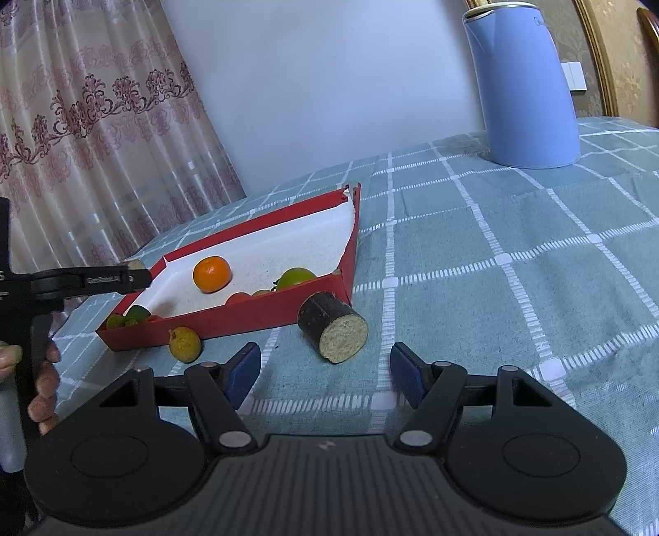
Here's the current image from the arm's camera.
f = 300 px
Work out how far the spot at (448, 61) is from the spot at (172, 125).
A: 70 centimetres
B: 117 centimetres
B: 117 centimetres
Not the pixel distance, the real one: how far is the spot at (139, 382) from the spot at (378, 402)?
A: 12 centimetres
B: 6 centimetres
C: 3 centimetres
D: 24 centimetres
A: 12 centimetres
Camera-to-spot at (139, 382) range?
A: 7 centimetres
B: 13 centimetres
A: 7 centimetres
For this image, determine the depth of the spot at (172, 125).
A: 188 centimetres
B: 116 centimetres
B: 116 centimetres
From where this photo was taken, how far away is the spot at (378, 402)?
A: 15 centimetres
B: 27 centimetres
A: 15 centimetres
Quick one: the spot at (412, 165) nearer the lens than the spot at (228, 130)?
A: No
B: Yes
B: Yes
